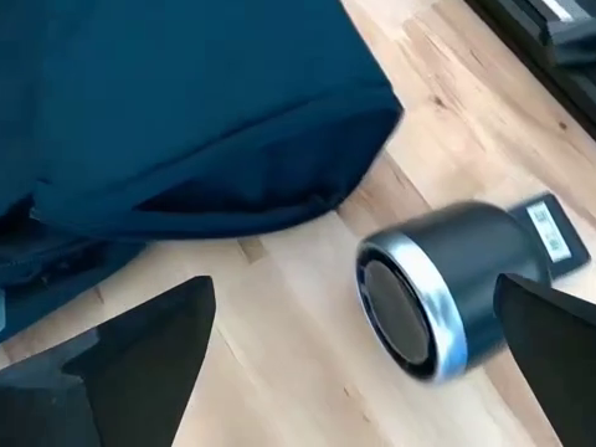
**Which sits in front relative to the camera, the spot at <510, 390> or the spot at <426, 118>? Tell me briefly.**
the spot at <510, 390>

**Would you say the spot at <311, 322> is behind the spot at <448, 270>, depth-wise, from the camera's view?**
yes

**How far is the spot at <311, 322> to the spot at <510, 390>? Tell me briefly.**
approx 104 mm

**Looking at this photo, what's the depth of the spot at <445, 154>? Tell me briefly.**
The spot at <445, 154> sits about 221 mm away.

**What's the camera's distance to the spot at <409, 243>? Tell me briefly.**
Approximately 141 mm.

